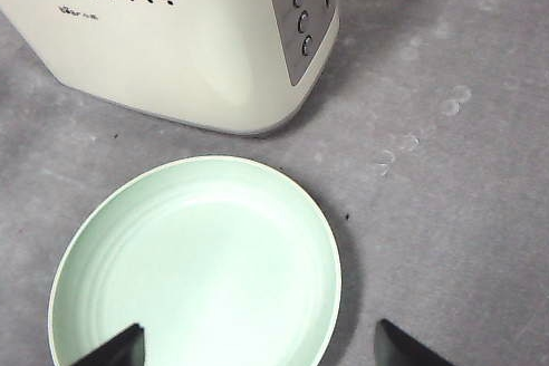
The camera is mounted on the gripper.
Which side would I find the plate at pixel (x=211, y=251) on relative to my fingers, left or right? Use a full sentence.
To grasp the plate at pixel (x=211, y=251), the jaws have to slide left.
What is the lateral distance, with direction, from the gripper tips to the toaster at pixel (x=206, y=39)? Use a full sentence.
Lining my fingers up with the toaster at pixel (x=206, y=39) takes a sideways move of 1.2 inches to the left.
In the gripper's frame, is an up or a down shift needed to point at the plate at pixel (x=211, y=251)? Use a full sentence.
In the gripper's own frame, pointing straight at the plate at pixel (x=211, y=251) requires the gripper to move down.
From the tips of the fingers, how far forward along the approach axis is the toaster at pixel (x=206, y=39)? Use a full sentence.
The fingertips would come level with the toaster at pixel (x=206, y=39) after a forward move of 8.6 inches.
